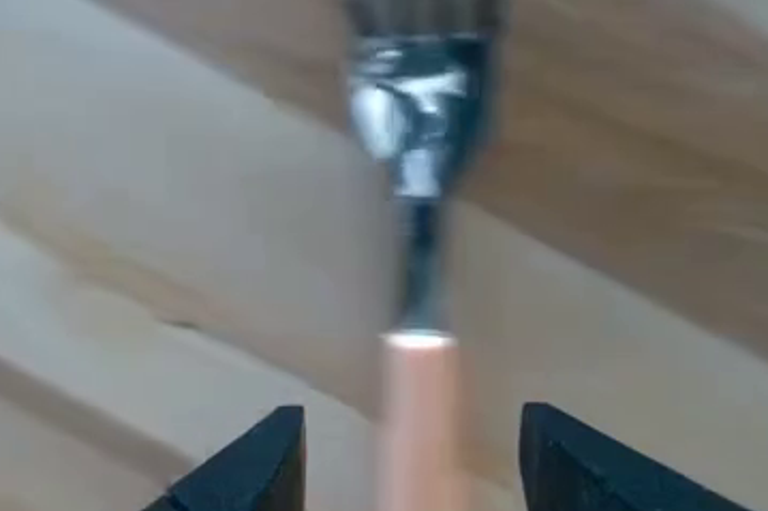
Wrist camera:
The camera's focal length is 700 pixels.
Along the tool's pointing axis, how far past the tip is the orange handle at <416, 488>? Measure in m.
0.035 m
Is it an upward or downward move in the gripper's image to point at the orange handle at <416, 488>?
Down
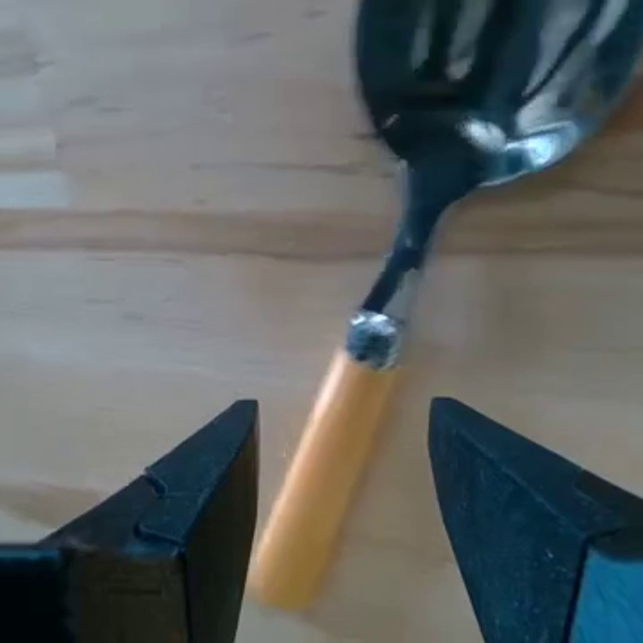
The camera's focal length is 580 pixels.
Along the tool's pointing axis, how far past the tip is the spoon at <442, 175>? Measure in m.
0.009 m
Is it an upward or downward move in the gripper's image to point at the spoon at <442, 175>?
Up
